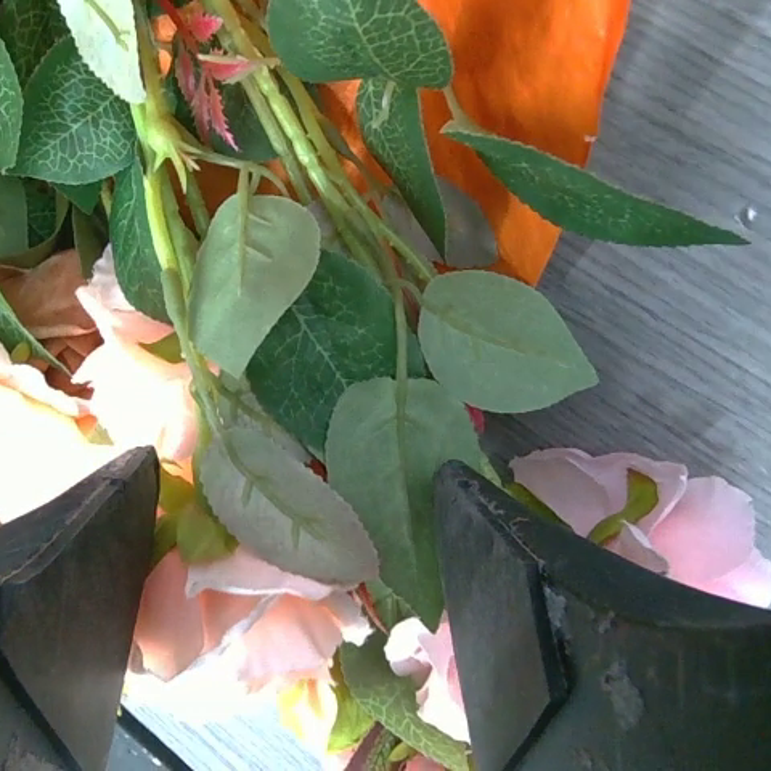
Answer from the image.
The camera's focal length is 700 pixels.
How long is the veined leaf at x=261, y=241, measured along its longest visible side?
roughly 35 millimetres
